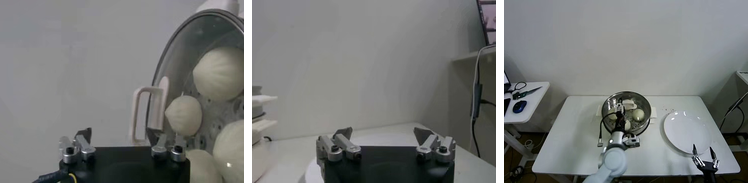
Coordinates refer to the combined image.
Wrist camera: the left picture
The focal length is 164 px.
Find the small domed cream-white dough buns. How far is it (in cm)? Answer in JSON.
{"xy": [221, 73], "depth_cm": 20.8}
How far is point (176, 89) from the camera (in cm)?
34.1
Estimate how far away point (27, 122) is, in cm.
54.0
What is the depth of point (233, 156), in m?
0.167
